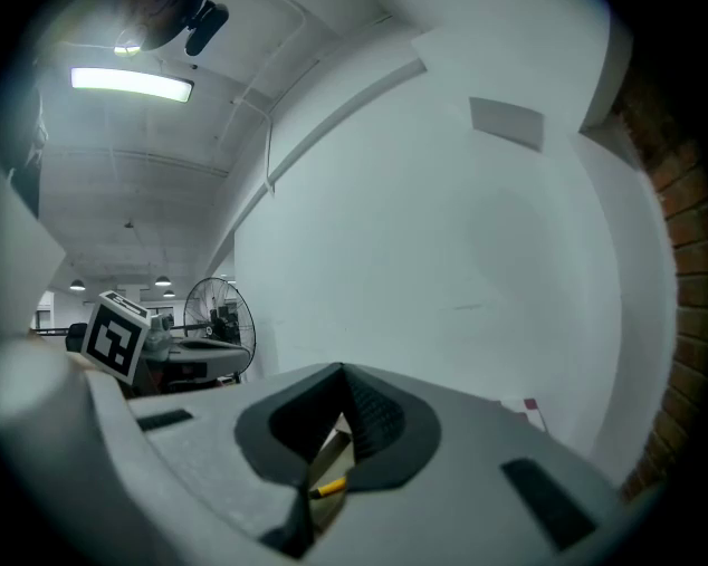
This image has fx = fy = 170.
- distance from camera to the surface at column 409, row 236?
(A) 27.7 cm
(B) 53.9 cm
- B
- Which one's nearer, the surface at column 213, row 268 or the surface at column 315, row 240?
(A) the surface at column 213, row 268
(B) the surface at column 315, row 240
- B
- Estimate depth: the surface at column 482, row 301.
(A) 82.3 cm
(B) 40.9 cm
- B
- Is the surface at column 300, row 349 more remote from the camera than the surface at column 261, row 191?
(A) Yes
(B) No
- B
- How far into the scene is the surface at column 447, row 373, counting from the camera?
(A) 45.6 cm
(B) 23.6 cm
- A
